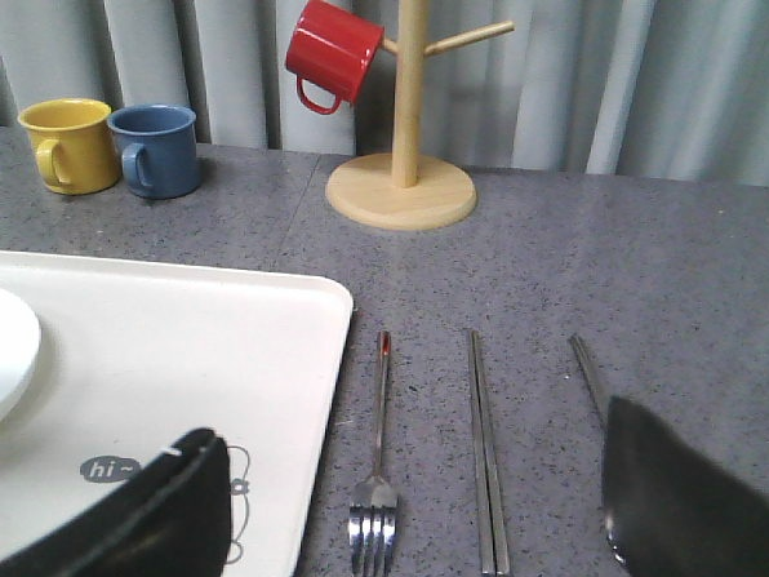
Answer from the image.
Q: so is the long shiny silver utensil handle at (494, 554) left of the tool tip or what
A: no
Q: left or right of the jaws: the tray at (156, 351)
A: left
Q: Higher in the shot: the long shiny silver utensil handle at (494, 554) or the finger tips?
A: the finger tips
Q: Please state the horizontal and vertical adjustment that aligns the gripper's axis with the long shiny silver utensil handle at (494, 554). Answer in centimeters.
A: 3.9 right and 16.4 down
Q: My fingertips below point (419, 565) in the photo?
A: no
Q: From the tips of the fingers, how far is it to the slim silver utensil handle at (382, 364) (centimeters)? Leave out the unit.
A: 31.1
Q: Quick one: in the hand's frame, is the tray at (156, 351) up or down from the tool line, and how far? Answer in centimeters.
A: 11.3 down
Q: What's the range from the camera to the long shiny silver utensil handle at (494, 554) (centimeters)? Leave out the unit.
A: 32.1
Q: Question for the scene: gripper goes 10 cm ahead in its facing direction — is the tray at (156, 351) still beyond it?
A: yes
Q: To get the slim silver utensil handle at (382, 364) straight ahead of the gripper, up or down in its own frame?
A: down
